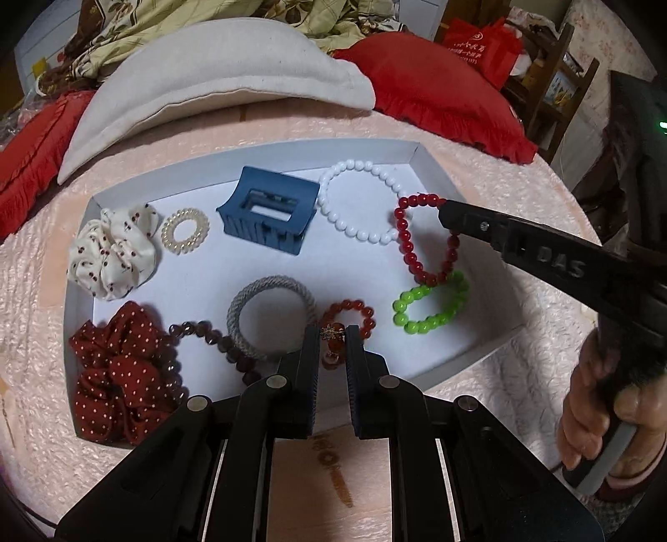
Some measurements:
The pink quilted bedspread located at 521,375 or the red cushion located at 442,88, farther from camera?
The red cushion
Estimate depth: the grey-white pillow located at 217,79. (Unit: m)
0.196 metres
The point at 362,98 vs the point at 226,368, which is nearer the lens?
The point at 226,368
